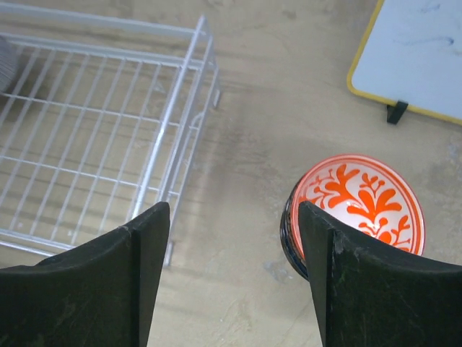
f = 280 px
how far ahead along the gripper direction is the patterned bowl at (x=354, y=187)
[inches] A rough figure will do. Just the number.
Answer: 3
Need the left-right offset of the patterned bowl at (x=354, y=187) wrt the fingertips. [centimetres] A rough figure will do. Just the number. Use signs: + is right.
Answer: 11
